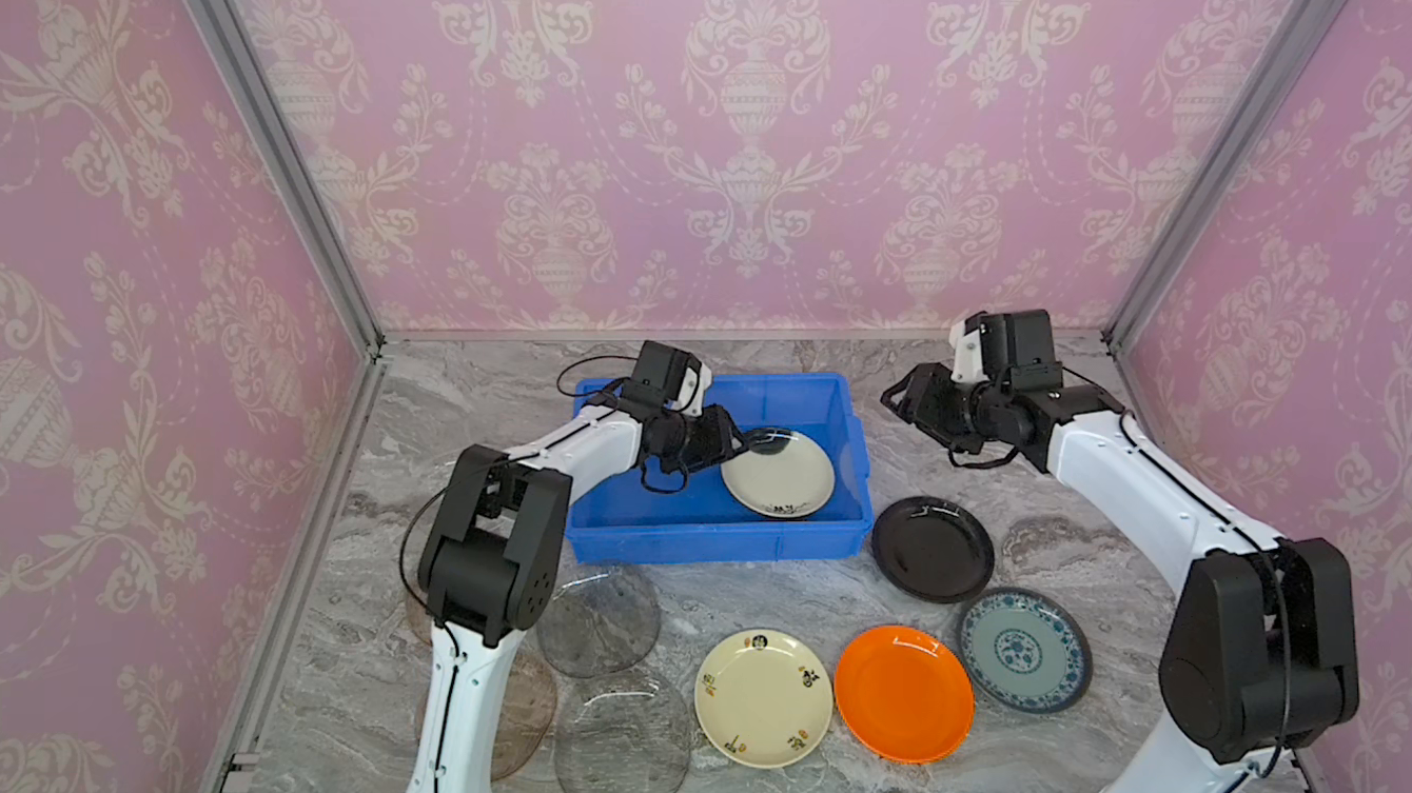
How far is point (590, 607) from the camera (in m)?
0.953
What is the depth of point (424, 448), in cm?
110.6
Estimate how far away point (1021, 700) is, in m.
0.865
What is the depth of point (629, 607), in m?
0.952
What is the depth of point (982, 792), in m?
0.817
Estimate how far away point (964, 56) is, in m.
0.924
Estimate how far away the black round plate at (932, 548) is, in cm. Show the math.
Edge pixels: (889, 505), (976, 592)
True span ≈ 14.7 cm
Apparent span = √((976 - 889)² + (592 - 505)²) = 123 px
Focal length ≈ 780 px
Distance = focal length × true span / apparent span = 780 × 14.7 / 123 = 93.2 cm
